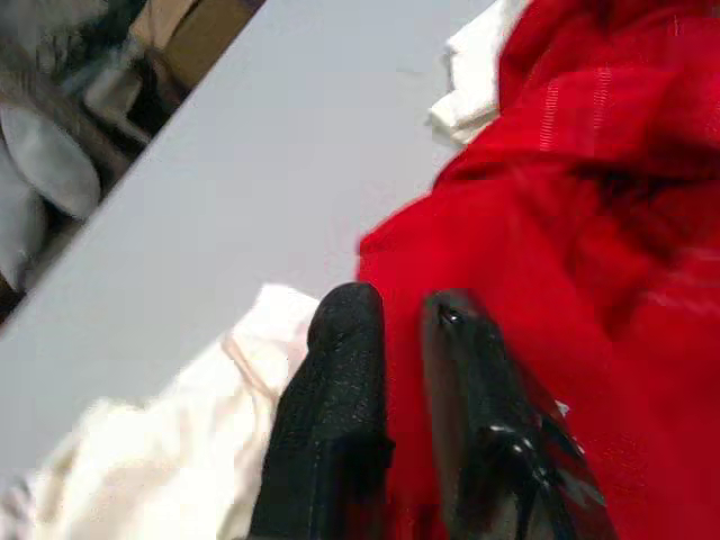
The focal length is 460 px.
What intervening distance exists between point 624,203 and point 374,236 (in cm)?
8.1

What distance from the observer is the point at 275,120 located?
15.99 inches

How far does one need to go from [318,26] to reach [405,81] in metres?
0.157

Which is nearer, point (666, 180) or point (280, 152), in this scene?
point (666, 180)

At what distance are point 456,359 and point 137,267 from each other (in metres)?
0.413

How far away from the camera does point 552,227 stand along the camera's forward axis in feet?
0.472

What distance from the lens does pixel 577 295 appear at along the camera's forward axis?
0.114 m

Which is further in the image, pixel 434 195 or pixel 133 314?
pixel 133 314

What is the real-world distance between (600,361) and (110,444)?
0.242 meters

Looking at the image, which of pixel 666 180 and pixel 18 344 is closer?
pixel 666 180

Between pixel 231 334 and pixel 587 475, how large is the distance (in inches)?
9.22

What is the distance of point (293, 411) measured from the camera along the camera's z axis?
6.4 cm

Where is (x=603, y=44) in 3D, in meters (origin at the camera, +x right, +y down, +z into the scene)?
(0.085, -0.080, 0.162)

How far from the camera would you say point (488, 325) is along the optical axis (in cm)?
7.6

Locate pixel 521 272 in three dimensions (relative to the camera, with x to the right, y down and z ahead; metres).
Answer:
(0.042, 0.001, 0.121)

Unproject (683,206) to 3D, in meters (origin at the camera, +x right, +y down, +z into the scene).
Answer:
(0.091, -0.018, 0.130)

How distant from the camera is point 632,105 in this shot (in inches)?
5.45

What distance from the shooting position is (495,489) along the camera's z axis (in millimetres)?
62

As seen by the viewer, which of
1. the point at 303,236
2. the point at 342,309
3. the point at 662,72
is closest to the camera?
the point at 342,309

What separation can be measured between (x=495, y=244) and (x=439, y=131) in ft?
0.618

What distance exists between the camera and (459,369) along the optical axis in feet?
0.230

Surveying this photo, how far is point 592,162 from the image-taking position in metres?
0.150

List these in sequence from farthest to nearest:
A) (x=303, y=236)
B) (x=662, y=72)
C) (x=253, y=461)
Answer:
(x=303, y=236), (x=253, y=461), (x=662, y=72)
